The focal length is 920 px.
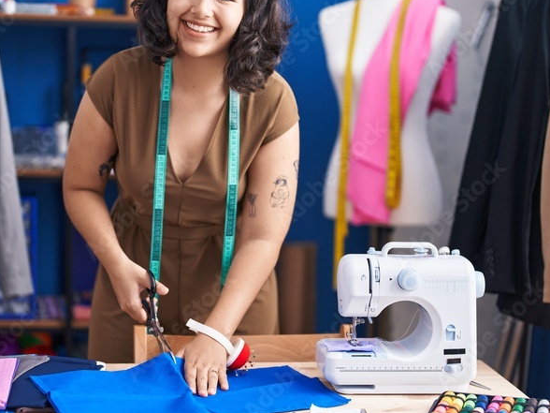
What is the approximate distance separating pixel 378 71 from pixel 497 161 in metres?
0.64

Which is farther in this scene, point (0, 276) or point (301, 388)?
point (0, 276)

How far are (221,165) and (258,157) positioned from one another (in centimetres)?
9

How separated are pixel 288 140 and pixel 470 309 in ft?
1.96

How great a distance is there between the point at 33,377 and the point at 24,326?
180 centimetres

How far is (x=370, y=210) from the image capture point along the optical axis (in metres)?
3.31

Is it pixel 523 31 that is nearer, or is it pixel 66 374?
pixel 66 374

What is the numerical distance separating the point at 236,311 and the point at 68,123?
1792 millimetres

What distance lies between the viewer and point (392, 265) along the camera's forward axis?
6.02 ft

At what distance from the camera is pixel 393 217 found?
3310 mm

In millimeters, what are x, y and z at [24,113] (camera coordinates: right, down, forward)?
(-1030, -382, 3760)

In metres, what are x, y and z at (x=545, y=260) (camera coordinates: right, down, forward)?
(0.72, 0.14, 2.51)

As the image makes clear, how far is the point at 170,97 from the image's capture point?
216cm

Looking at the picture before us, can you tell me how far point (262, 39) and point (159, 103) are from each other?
29 centimetres

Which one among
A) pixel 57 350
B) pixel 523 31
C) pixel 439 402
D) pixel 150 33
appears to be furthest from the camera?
pixel 57 350

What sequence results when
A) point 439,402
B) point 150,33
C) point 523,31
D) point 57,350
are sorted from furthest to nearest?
1. point 57,350
2. point 523,31
3. point 150,33
4. point 439,402

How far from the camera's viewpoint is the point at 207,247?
2.35 meters

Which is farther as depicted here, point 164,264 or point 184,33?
point 164,264

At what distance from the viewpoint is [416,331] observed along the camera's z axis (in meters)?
1.93

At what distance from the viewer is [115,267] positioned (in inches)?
80.6

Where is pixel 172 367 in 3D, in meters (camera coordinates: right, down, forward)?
(-0.20, 0.32, 1.82)

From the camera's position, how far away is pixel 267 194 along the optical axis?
216 centimetres

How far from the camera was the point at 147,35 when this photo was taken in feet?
6.86
